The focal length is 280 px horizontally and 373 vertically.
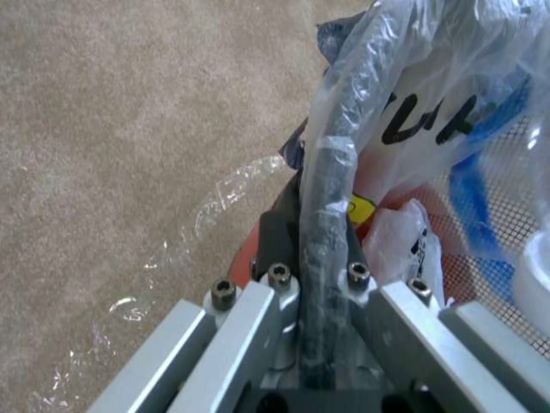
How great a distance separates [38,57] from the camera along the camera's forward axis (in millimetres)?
453

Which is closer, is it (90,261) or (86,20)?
(90,261)

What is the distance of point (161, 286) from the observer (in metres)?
0.403

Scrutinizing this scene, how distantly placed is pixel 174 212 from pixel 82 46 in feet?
0.928

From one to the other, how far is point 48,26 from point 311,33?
0.572 metres

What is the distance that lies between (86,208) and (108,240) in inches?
1.88

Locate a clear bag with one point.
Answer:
[401,85]

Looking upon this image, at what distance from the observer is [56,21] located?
0.485 meters

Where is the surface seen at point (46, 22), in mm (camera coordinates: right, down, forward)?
(-392, -236, 478)

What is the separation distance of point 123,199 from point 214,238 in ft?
0.473

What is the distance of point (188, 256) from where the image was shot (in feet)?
1.417

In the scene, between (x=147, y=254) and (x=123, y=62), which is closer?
(x=147, y=254)

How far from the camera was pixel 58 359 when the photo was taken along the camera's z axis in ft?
1.090

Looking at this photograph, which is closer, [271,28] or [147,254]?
[147,254]

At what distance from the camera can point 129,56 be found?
51.6cm

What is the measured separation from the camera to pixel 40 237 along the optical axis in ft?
1.210

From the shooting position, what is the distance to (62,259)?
14.54 inches

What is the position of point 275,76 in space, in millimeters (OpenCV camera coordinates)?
(4, -223, 642)
